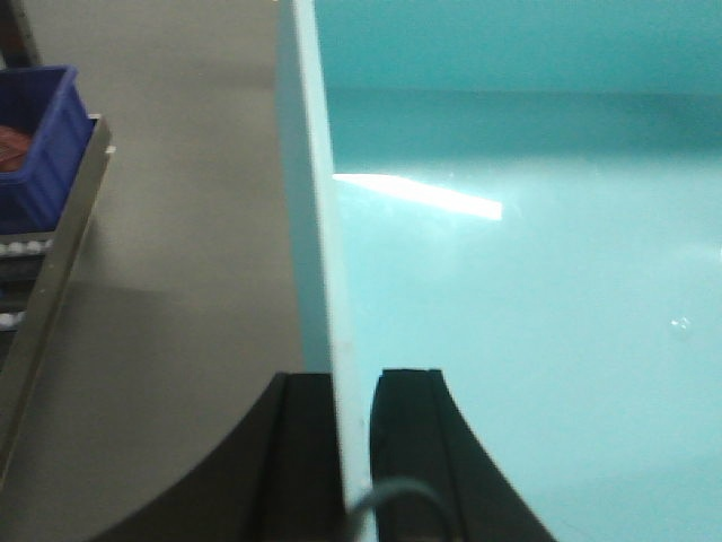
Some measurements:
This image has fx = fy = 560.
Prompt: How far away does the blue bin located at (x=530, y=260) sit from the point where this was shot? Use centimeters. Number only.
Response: 22.8

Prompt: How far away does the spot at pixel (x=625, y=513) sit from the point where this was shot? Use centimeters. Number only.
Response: 19.6

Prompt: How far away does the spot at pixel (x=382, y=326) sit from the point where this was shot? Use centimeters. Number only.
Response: 21.3

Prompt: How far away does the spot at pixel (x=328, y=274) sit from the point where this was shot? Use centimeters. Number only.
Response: 11.1

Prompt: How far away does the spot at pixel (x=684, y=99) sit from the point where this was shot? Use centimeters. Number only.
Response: 45.4

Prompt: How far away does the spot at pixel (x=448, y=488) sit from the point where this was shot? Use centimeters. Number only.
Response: 7.5

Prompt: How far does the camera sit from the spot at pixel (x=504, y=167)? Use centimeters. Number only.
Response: 26.9

